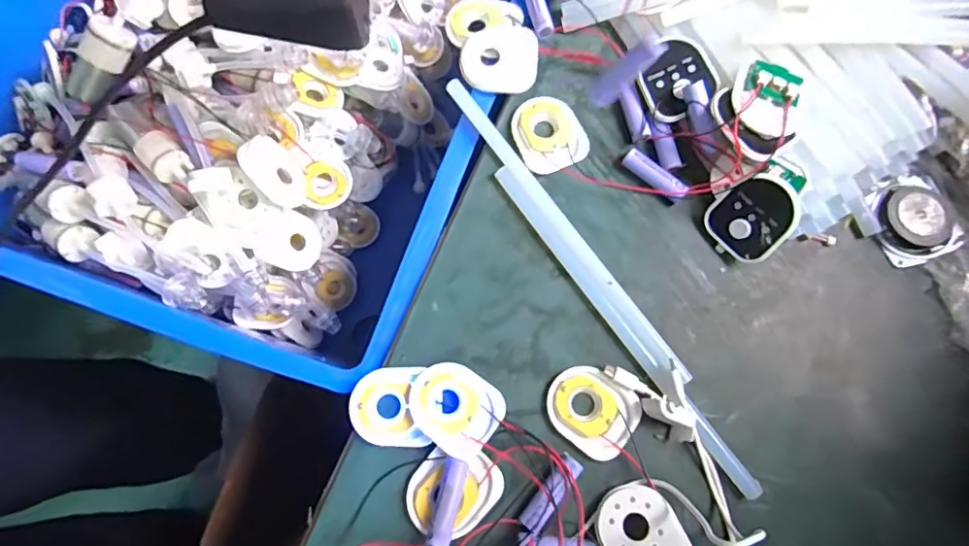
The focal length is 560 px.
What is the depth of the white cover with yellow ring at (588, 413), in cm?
36.3
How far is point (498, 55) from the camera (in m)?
0.42
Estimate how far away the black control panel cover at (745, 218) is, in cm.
36.9
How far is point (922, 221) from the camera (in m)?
0.39
